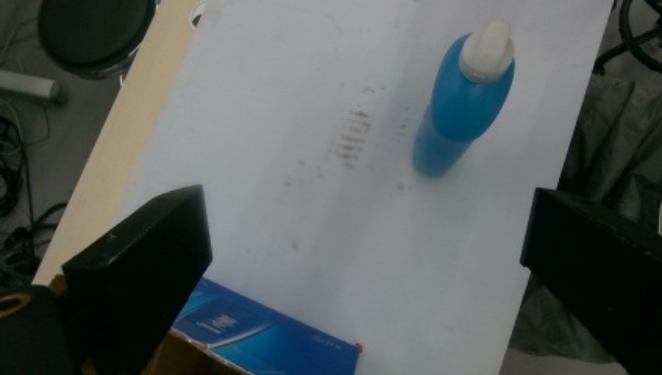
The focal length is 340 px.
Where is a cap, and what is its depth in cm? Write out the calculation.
Pixel: (487, 50)
Endpoints: (486, 27), (486, 82)
Size in the image = 82 − 27 = 55 px
Actual size ≈ 3.4 cm
Depth = focal length × actual size / size in the image = 340 × 3.4 / 55 = 21.0 cm
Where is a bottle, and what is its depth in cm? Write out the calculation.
Pixel: (476, 69)
Endpoints: (434, 88), (499, 110)
Size in the image = √((499 − 434)² + (110 − 88)²) = 69 px
Actual size ≈ 4.9 cm
Depth = focal length × actual size / size in the image = 340 × 4.9 / 69 = 24.1 cm
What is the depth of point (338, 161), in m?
0.418
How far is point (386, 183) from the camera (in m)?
0.406
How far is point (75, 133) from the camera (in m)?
1.354
